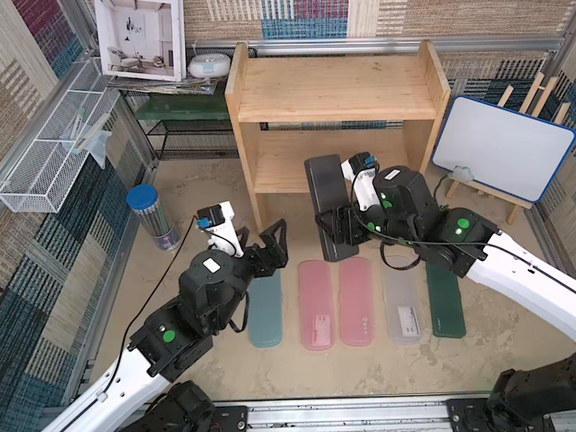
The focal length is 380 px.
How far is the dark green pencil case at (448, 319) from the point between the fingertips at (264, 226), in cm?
49.0
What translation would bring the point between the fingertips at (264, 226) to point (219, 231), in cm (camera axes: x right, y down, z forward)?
-5.4, -0.3, -10.7
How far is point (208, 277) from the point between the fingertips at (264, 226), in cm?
21.9
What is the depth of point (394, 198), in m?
0.52
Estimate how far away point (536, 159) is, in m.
0.92
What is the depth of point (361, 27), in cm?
94.6
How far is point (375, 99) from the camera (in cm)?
72.9
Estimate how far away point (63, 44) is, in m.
0.86
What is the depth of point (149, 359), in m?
0.47
